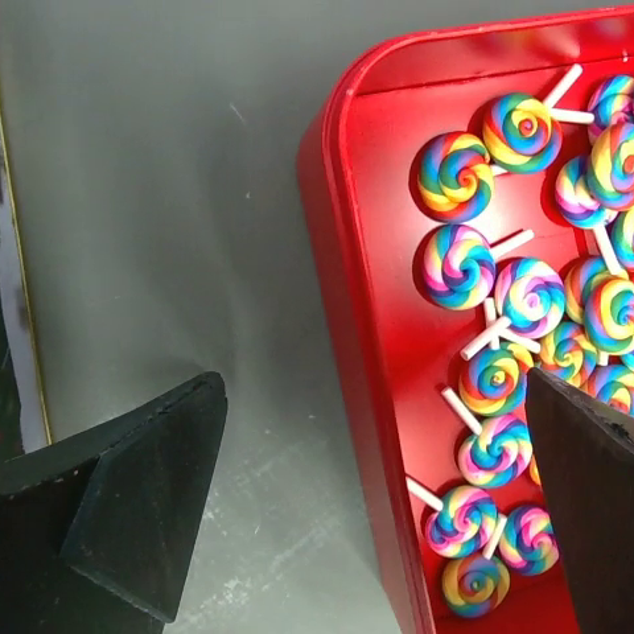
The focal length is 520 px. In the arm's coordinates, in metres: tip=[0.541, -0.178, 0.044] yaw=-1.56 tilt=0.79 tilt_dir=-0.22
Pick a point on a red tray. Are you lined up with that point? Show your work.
Red tray: at (420, 86)
Spot straight below the gripper: (373, 384)
Gap right in the image ~ 0.017 m
Gap up in the image ~ 0.087 m
Image right, in the arm's axes = (cos(yaw), sin(yaw)) = (cos(-1.56), sin(-1.56)) = (0.011, -1.000)
Image up, in the arm's axes = (-sin(yaw), cos(yaw)) = (1.000, 0.011)
Move = gap right * image right + gap up * image up = 0.017 * (0.011, -1.000) + 0.087 * (1.000, 0.011) = (0.087, -0.016) m
Target = tip + move = (0.541, -0.178) + (0.087, -0.016) = (0.628, -0.194) m
Distance to move = sqrt(0.087**2 + (-0.016)**2) = 0.088 m
Lined up (within 0.02 m)? 0.088 >= 0.02, so no
